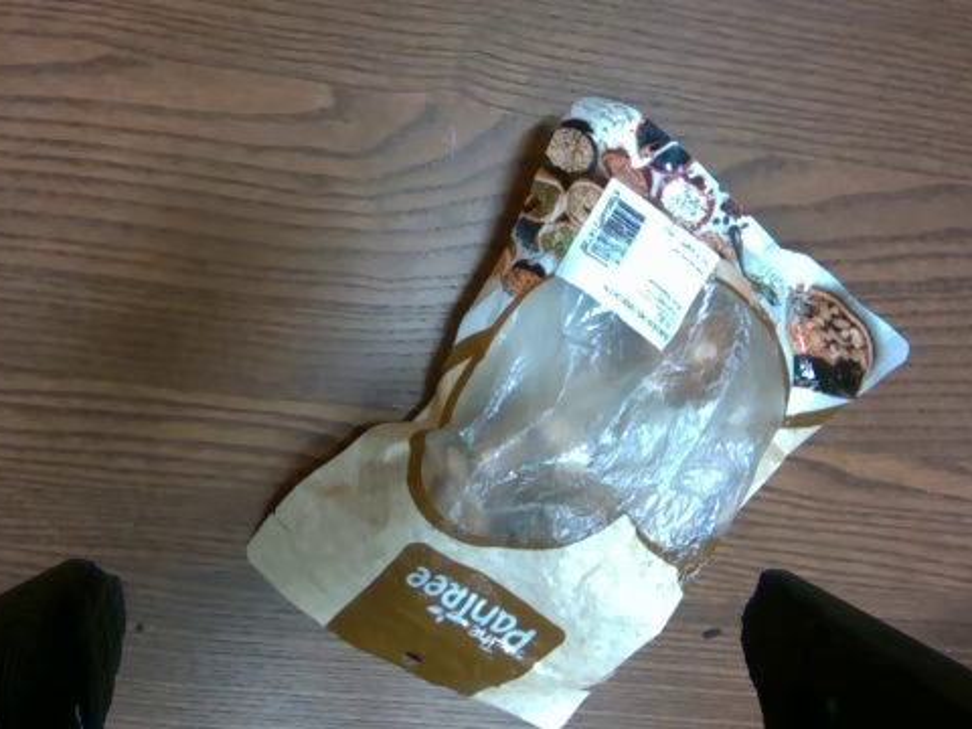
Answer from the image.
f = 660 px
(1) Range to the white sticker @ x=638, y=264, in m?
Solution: About 0.216 metres.
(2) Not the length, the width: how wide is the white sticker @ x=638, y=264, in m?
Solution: 0.044 metres or so.
